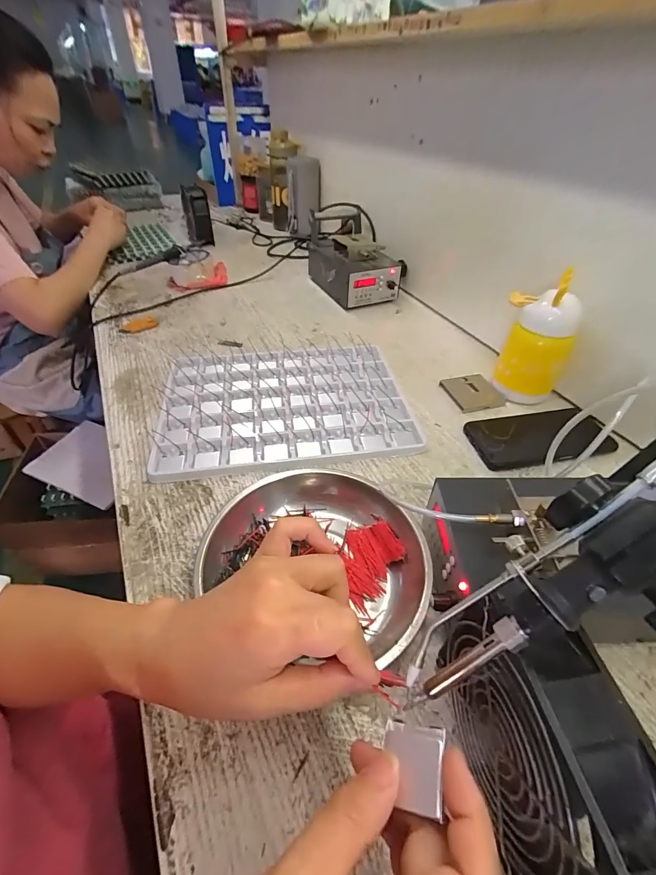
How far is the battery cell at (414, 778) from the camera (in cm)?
16.7
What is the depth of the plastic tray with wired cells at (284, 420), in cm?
49.9
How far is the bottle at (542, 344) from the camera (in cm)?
48.2
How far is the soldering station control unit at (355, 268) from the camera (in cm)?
75.8
